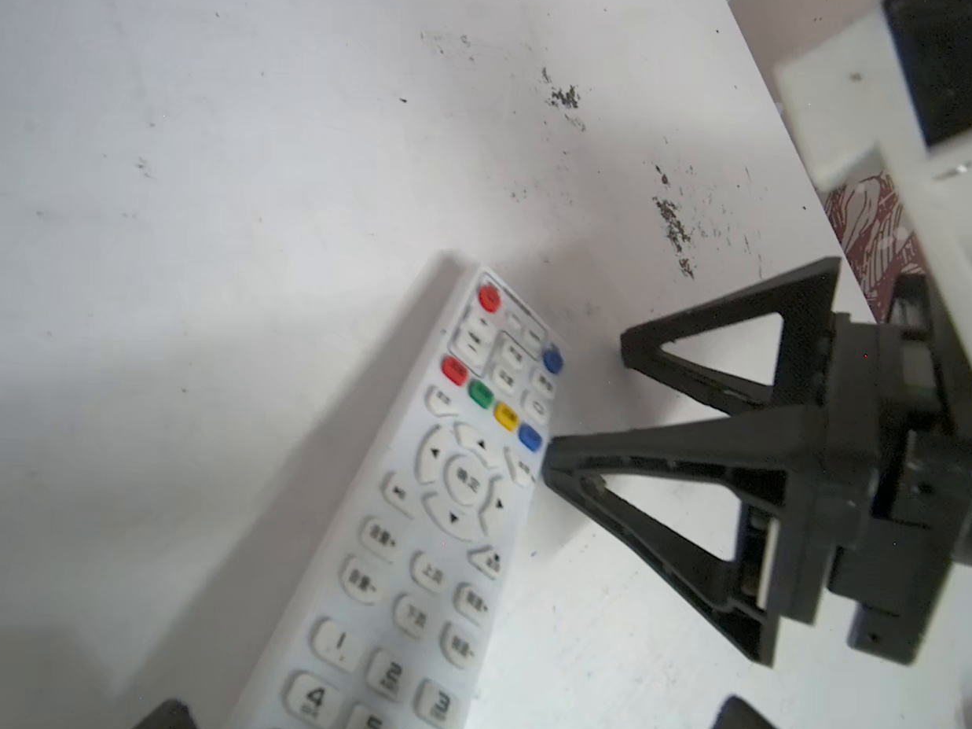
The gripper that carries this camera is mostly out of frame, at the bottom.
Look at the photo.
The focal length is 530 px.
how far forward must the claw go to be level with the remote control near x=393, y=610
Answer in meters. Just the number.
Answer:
0.031
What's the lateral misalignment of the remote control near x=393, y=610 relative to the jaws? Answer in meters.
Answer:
left 0.012
